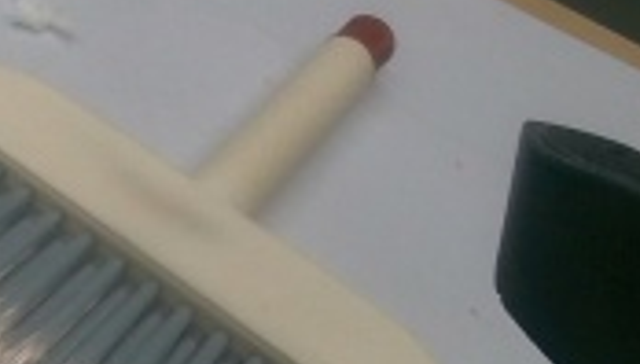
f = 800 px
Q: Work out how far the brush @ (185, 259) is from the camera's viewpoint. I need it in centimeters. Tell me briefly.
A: Roughly 17.8 cm.
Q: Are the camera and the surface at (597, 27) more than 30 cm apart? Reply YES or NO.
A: YES
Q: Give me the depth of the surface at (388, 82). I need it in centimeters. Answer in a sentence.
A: I'd estimate 33.4 cm.
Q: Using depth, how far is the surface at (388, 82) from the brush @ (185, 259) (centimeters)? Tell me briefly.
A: 17.5 cm or so.
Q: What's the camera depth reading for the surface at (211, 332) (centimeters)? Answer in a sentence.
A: It's 17.5 cm away.
